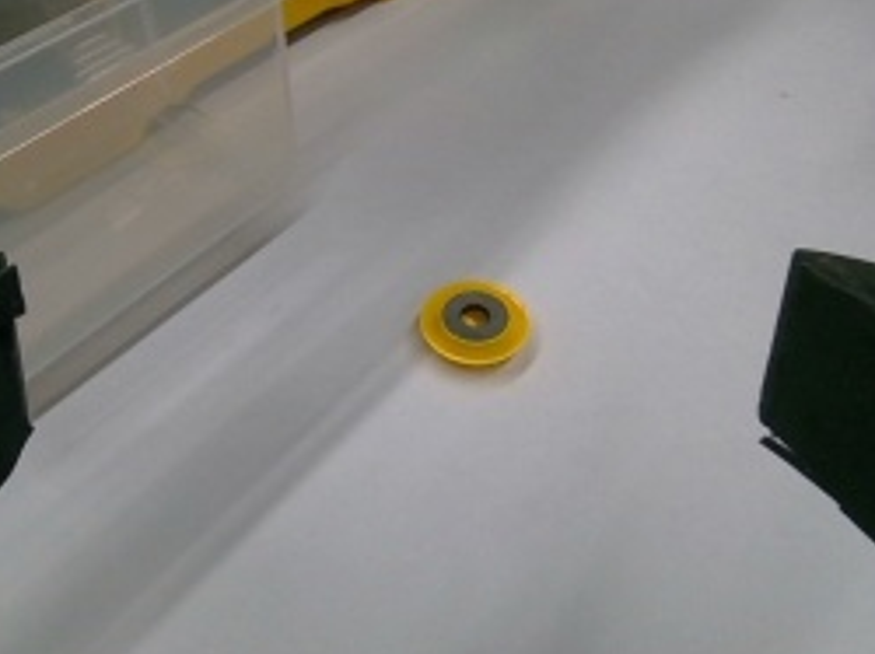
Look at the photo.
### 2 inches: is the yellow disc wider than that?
No.

